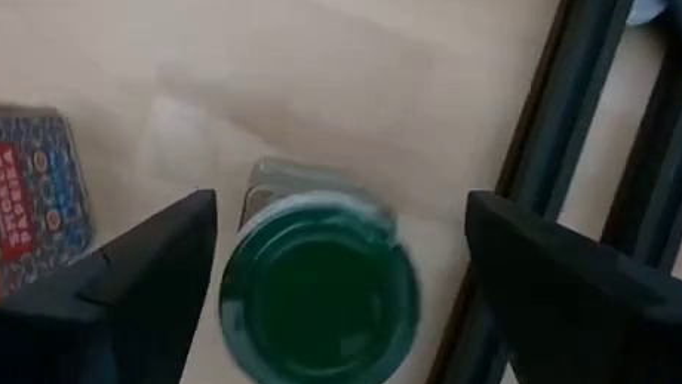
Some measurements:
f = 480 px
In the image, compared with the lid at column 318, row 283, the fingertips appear higher.
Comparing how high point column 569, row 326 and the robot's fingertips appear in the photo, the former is lower.
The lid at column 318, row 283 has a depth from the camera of 9.9 cm.
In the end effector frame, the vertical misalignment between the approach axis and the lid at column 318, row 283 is 1.0 cm down.
